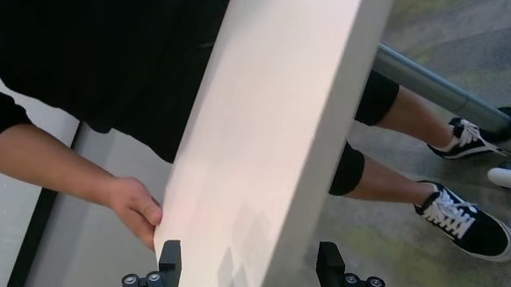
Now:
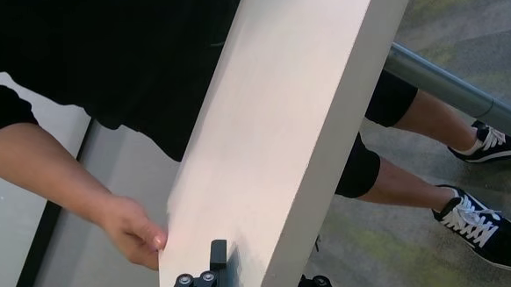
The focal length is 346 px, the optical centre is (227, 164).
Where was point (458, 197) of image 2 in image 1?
[437, 191]
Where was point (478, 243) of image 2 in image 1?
[456, 235]
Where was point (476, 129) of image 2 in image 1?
[453, 127]
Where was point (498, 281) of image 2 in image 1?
[476, 270]
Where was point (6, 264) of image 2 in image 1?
out of view
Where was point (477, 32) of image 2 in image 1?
[451, 36]
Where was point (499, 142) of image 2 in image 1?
[474, 139]
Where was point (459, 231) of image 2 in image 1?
[439, 224]
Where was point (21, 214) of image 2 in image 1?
[9, 219]
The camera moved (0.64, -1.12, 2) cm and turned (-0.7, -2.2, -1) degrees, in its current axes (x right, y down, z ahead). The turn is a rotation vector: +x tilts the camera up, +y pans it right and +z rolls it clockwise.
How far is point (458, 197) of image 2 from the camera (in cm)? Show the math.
Same point in image 1: (437, 191)
Lens distortion: small
Corrected for the turn = (437, 191) rotated by (0.7, 2.2, 1) degrees = (455, 191)
Shift in y = 191 - 197 = -6 px, too small to triangulate
Depth by eye ≈ 82.9 cm
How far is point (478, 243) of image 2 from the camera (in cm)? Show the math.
Same point in image 1: (456, 235)
Lens distortion: small
Corrected for the turn = (456, 235) rotated by (0.7, 2.2, 1) degrees = (474, 237)
Shift in y = 237 - 243 = -6 px, too small to triangulate
Depth by eye ≈ 78.1 cm
